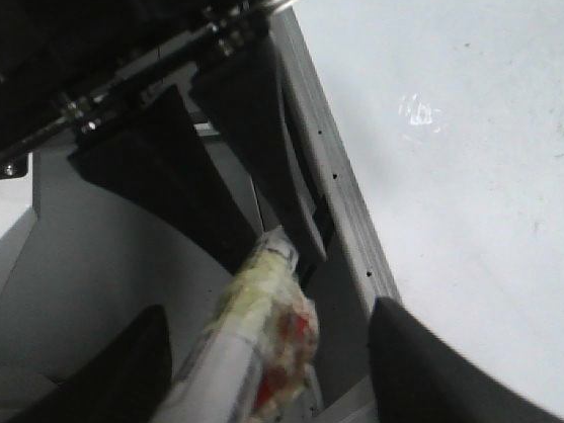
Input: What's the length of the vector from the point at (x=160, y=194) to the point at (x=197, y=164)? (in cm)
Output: About 1.4 cm
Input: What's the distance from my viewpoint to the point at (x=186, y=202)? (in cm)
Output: About 14.5 cm
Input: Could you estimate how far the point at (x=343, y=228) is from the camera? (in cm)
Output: About 27.0 cm
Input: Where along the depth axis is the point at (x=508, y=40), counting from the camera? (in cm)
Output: About 25.2 cm
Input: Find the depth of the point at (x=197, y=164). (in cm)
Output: About 14.6 cm
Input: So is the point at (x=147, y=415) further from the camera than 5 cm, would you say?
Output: Yes
